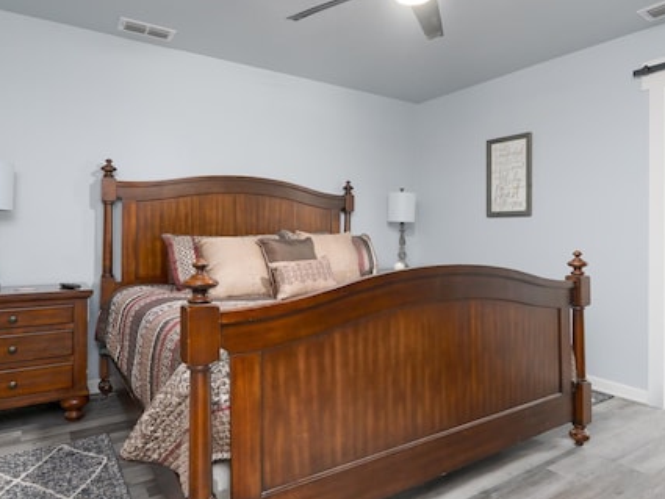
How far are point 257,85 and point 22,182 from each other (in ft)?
6.09

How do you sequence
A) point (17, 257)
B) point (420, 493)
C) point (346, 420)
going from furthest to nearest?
point (17, 257)
point (420, 493)
point (346, 420)

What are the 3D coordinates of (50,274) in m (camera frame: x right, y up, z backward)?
(-1.86, -0.16, -3.26)

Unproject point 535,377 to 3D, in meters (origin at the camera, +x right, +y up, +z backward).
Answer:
(1.02, -0.63, -2.40)

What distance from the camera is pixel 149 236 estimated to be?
3.46 m

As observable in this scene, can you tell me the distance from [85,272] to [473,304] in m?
2.63

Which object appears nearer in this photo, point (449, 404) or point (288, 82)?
point (449, 404)

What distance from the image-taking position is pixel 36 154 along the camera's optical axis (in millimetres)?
3177

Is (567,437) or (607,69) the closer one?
(567,437)

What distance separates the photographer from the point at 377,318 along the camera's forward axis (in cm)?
184

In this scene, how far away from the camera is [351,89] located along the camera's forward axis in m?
4.49

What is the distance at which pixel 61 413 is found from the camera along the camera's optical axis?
9.98ft

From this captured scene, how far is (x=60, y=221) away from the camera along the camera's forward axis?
3.27 metres

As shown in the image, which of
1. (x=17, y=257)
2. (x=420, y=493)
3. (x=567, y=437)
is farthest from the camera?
(x=17, y=257)

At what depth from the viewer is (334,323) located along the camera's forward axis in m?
1.72

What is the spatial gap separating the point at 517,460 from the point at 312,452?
1.24 m

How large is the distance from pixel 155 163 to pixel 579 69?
325 cm

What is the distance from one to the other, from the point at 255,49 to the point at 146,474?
2.84 metres

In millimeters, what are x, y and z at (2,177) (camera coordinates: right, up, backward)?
(-1874, 416, -2765)

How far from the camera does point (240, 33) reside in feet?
10.7

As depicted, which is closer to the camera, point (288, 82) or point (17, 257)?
point (17, 257)

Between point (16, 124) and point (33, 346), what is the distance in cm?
143

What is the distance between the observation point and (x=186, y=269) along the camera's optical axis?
3160 mm
